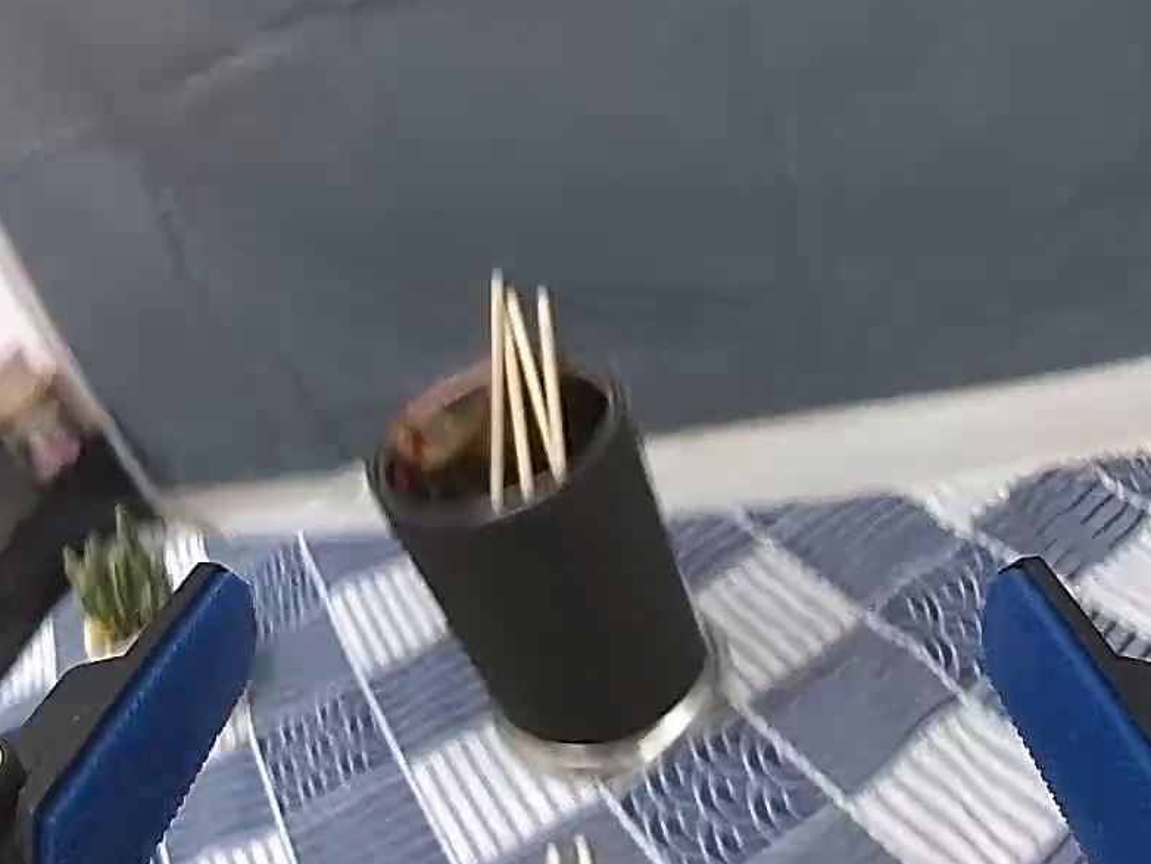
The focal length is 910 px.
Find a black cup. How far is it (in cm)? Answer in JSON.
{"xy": [564, 596], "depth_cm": 32.9}
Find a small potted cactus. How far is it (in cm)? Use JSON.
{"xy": [114, 583], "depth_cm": 43.2}
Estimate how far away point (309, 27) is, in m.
0.467
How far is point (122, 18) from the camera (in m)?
0.486
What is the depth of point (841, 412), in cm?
53.8
